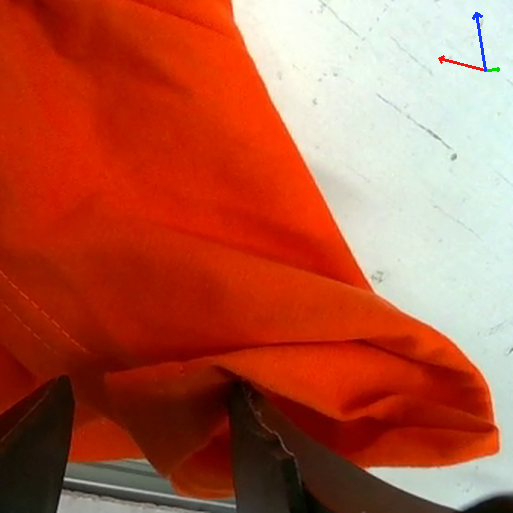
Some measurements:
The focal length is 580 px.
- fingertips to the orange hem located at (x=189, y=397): 0.012m
